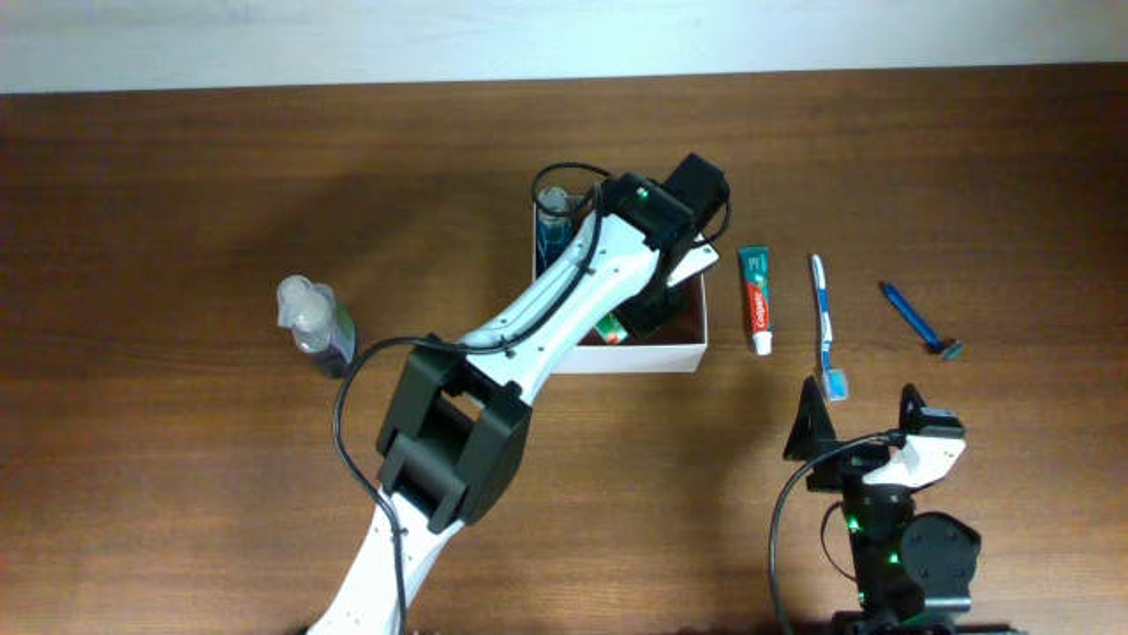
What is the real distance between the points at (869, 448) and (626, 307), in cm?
26.0
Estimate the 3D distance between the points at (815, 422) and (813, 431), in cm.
0.9
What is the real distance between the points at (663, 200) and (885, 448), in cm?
30.0
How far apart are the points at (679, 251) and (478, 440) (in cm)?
22.9
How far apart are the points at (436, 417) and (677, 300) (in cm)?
32.4
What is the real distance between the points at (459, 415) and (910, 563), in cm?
35.2
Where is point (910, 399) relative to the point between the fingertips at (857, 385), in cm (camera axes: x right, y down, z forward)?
4.8, 1.3, -0.7
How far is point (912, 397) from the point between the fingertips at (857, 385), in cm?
5.1
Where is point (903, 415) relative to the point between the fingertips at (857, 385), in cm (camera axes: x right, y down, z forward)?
4.5, 2.9, 0.3
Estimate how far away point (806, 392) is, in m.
0.764
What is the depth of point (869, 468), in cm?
69.8
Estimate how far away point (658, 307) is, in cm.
80.8
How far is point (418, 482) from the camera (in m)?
0.578
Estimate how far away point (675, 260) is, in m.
0.649
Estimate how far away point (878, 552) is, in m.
0.650
